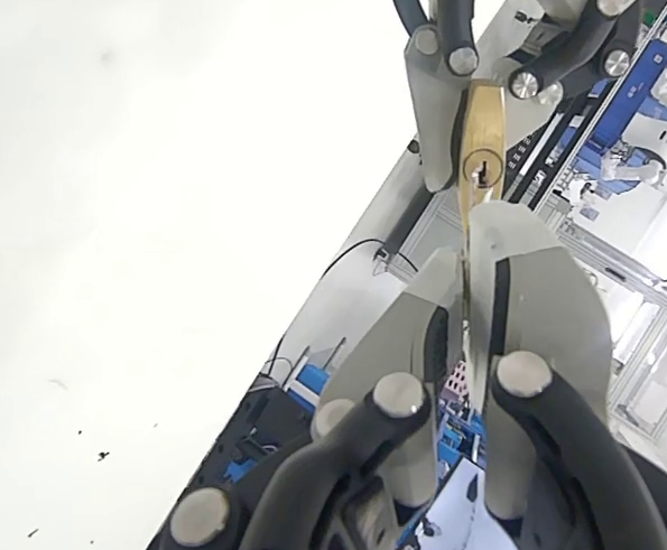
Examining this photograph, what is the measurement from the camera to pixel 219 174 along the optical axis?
0.363 meters

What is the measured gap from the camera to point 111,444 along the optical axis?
0.471 meters

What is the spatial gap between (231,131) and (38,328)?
0.510 feet

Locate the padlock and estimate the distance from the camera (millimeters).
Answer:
(480, 131), 151 millimeters

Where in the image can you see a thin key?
[463, 262]

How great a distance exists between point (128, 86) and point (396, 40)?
0.245m

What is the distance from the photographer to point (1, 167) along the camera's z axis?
240 mm

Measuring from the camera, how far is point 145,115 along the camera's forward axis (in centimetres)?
28.1

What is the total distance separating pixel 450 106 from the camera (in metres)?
0.155

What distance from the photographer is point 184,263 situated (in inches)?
15.59

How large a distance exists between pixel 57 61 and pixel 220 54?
0.288ft

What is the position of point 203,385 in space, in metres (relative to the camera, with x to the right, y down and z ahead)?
(-0.120, 0.105, 0.545)

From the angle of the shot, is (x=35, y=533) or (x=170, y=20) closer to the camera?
(x=170, y=20)

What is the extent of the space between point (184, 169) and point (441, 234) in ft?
8.477

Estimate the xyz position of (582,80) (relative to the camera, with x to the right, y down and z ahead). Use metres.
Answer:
(0.083, -0.065, 0.164)

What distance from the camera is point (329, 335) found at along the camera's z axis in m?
3.226

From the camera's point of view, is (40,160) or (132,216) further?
(132,216)

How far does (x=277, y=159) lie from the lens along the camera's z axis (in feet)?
1.329

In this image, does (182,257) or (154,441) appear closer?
(182,257)
